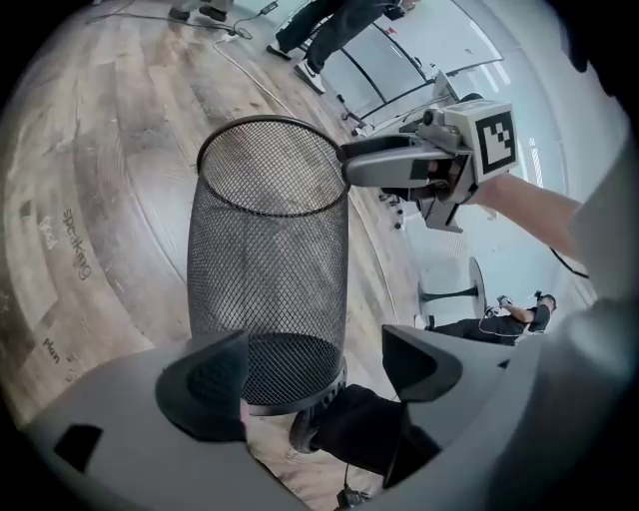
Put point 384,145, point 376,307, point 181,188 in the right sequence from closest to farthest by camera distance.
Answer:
point 384,145
point 181,188
point 376,307

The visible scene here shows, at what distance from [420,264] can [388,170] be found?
2265 millimetres

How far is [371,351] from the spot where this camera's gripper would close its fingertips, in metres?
0.616

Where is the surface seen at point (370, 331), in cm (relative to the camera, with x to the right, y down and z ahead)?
(23.5, 31.8, 57.6)

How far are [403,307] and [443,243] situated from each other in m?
1.237

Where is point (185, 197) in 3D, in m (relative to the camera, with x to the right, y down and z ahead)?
(-0.232, -0.106, 0.209)

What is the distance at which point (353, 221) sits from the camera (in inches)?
25.65

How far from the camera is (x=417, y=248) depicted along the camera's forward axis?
5.794ft

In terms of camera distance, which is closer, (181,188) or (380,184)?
(380,184)

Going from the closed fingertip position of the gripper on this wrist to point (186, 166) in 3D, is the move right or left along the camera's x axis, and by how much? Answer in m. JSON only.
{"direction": "left", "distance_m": 0.257}

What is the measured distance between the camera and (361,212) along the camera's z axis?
2.444 feet

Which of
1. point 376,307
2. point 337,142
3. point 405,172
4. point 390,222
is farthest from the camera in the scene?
point 390,222

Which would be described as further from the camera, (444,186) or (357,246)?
(357,246)

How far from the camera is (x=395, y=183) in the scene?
0.387 ft

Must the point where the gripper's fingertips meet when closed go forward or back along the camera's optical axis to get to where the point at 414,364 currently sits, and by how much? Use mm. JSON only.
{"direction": "back", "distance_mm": 59}

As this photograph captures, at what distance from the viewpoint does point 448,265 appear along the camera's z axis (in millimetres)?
1657

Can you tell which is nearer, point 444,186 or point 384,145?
point 444,186

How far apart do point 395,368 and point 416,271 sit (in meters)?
2.111

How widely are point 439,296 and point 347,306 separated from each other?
1901 millimetres

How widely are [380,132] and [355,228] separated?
1197mm

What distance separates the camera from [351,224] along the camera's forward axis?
0.628 m

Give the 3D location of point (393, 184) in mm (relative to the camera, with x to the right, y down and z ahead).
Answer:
(71, -65, 119)

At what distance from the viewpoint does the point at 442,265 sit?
170.3 cm

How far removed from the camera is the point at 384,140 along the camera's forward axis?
15.1cm

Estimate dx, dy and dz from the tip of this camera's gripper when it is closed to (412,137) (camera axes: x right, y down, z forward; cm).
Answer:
(11.0, -19.8, 2.5)

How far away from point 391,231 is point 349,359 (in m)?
1.016

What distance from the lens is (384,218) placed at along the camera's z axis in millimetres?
1058
